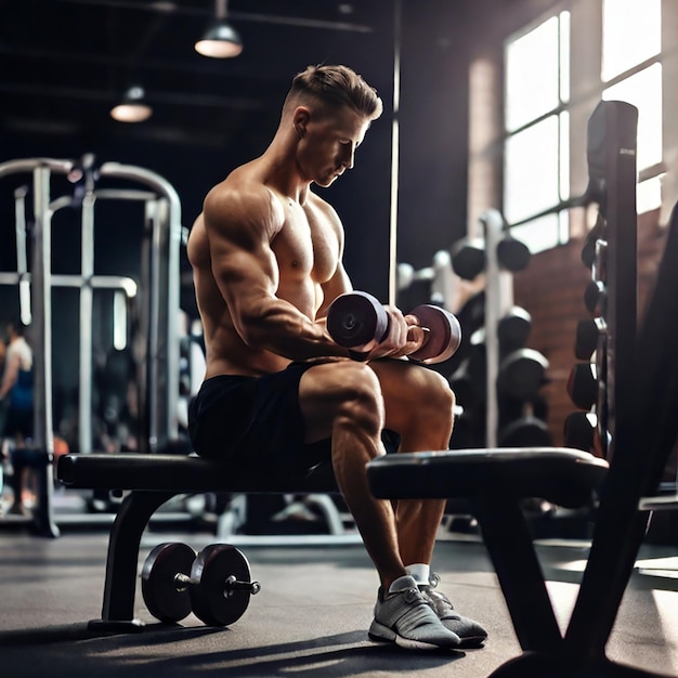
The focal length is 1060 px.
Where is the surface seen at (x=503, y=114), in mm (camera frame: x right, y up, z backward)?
(1273, 1743, -8227)

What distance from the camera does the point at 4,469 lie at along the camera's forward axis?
8.25 m

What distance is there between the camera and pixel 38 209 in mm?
5113

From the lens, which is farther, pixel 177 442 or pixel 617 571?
pixel 177 442

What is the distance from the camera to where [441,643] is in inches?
73.2

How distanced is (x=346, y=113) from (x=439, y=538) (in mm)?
3317

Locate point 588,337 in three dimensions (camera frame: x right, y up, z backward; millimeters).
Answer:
(821, 5, -3488)

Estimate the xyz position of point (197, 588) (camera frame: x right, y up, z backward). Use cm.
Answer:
(-29, -52, -220)

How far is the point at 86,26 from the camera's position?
369 inches

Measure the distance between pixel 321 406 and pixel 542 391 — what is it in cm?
538

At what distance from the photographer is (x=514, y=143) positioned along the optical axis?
7941mm

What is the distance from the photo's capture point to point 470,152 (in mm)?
8359

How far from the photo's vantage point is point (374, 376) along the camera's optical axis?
6.36ft

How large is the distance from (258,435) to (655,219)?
15.1 feet

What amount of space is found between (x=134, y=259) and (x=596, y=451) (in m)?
9.52

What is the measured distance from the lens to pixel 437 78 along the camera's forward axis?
8.58 m

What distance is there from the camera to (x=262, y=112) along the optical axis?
11.1 meters

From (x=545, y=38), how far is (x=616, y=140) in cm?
504

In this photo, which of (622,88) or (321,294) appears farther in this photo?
(622,88)

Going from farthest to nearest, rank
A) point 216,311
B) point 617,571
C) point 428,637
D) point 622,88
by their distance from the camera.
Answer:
point 622,88, point 216,311, point 428,637, point 617,571

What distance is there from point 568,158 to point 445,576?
14.2ft

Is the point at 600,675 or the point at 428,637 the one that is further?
the point at 428,637

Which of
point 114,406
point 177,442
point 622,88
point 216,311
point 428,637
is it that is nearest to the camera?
point 428,637
